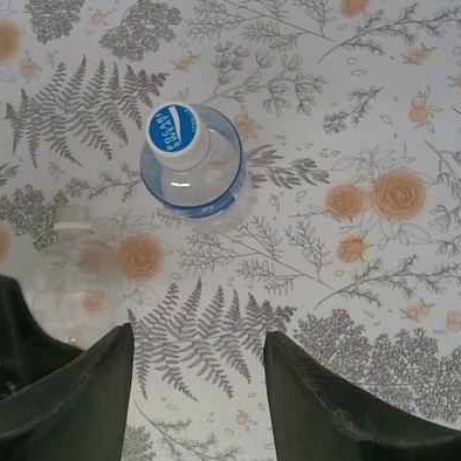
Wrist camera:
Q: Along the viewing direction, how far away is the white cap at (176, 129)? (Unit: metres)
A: 0.231 metres
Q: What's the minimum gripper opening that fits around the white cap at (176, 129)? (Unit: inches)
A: 1.2 inches
